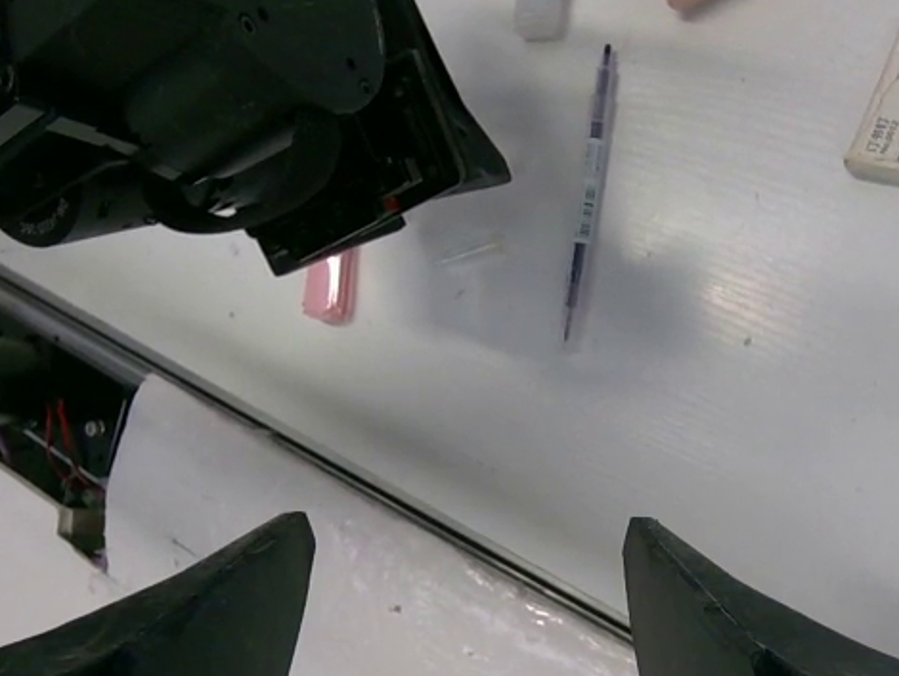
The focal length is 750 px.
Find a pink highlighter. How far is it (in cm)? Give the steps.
Location: (329, 299)
Edges: (307, 285), (355, 287)
Size in pixels = sqrt((355 - 307)**2 + (287 - 285)**2) = 48 px
Real size ~ 2.6 cm
Depth = focal length * real size / size in pixels = 750 * 2.6 / 48 = 40.6 cm
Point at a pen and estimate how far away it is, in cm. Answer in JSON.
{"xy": [597, 136], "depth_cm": 34.8}
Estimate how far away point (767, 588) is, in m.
0.32
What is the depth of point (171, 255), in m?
0.49
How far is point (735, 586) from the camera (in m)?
0.10
